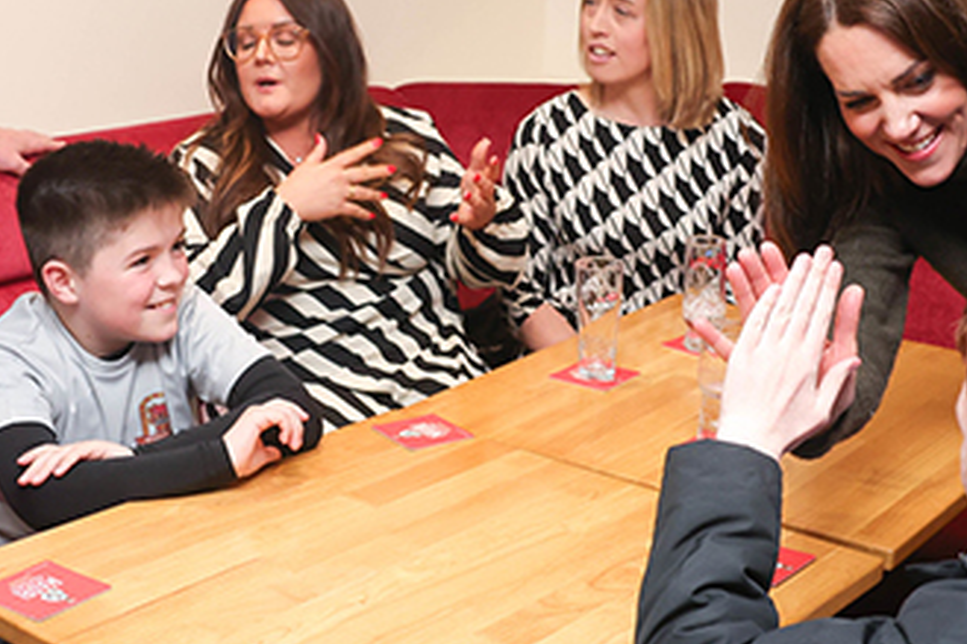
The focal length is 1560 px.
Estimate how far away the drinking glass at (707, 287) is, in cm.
229.9
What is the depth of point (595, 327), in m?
2.352
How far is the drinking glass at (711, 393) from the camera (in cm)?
207.0
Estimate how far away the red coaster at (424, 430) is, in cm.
212.5
